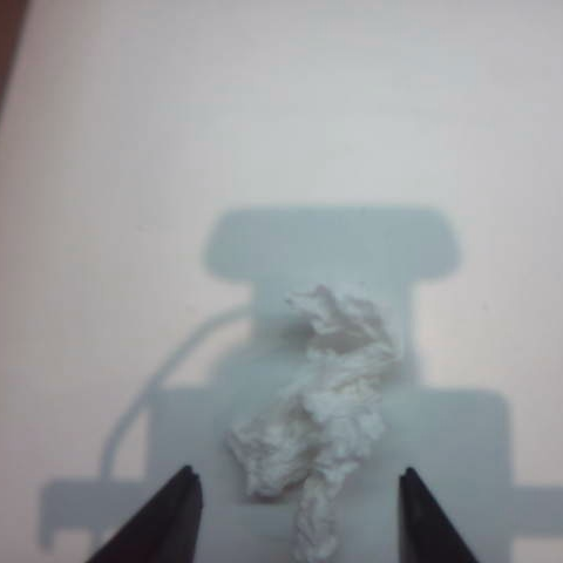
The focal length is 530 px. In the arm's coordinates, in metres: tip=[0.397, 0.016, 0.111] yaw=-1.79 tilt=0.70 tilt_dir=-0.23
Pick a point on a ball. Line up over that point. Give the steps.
Ball: at (323, 405)
Going straight down, the gripper lands at: (324, 431)
Error right in the picture ≈ 0.000 m
Error up in the picture ≈ 0.008 m
Picture right, in the arm's axes = (cos(yaw), sin(yaw)) = (cos(-1.79), sin(-1.79)) = (-0.217, -0.976)
Picture up, in the arm's axes = (-sin(yaw), cos(yaw)) = (0.976, -0.217)
Move = error right * picture right + error up * picture up = 0.000 * (-0.217, -0.976) + 0.008 * (0.976, -0.217) = (0.008, -0.002) m
New position = tip + move = (0.397, 0.016) + (0.008, -0.002) = (0.405, 0.014) m
Length of the move = sqrt(0.008^2 + (-0.002)^2) = 0.008 m
Already lined up (within 0.02 m)? 0.008 < 0.02, so yes
